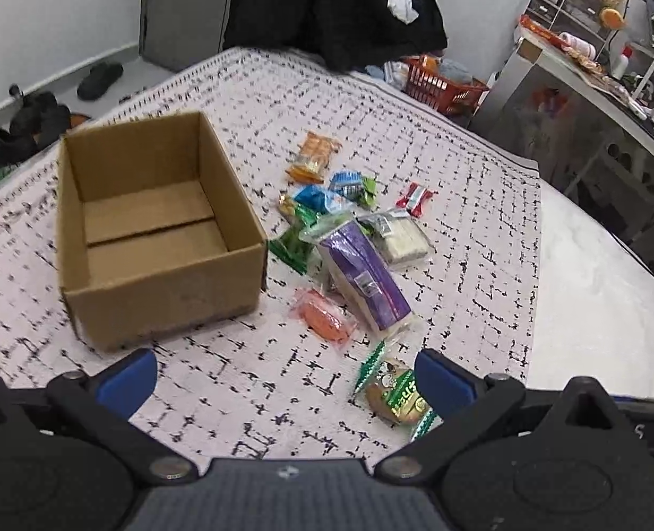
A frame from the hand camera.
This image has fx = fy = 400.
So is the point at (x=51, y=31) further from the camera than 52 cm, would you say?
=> yes
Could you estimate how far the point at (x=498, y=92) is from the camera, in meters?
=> 0.722
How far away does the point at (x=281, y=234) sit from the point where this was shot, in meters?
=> 0.436
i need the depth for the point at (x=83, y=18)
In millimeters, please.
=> 1093
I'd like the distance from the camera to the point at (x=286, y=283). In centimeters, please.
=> 39.5
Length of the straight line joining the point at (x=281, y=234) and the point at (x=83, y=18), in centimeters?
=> 144.1
